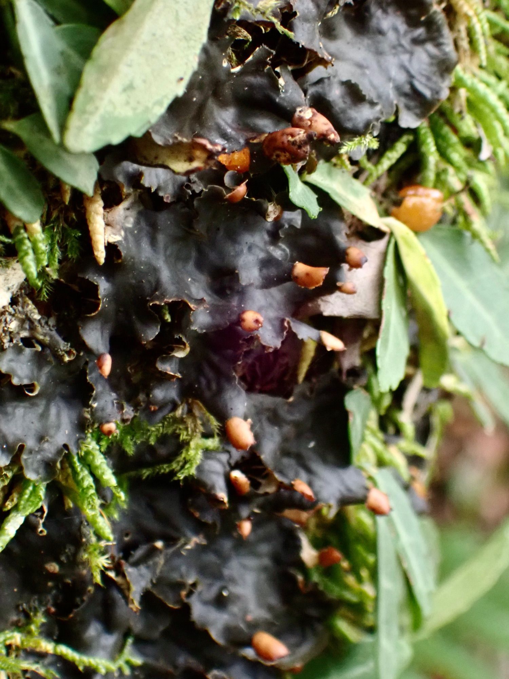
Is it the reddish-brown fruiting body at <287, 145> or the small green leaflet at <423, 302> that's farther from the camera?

The small green leaflet.

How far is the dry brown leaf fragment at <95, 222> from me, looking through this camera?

3.9 inches.

